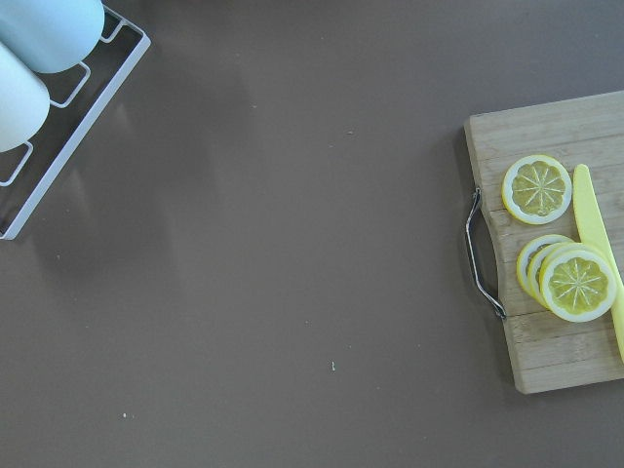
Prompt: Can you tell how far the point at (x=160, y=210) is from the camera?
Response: 41.7 cm.

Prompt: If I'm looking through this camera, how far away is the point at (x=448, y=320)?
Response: 39.5 cm.

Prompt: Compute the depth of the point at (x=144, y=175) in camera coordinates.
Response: 42.1 cm.

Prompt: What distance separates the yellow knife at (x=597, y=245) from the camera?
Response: 37.6 cm.

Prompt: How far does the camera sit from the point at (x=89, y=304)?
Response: 41.2 cm.

